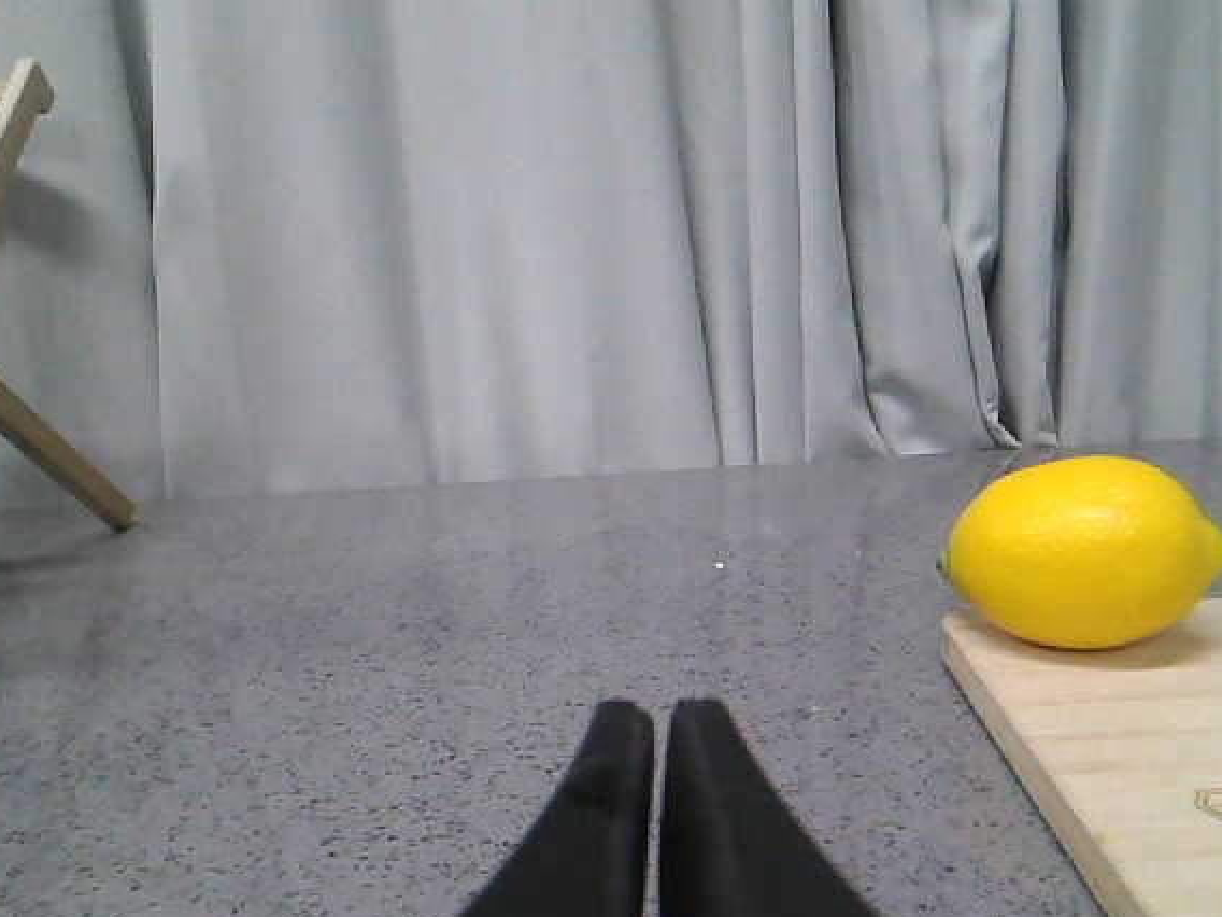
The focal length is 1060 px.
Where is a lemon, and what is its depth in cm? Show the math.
Location: (1087, 549)
Edges: (1007, 630), (1165, 472)
Apparent span = sqrt((1165 - 1007)**2 + (630 - 472)**2) = 223 px
Physical span ~ 7.3 cm
Distance from the camera = focal length * physical span / apparent span = 1060 * 7.3 / 223 = 34.7 cm
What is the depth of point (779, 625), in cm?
45.8
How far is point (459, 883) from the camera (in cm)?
29.8
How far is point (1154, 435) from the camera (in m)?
0.753
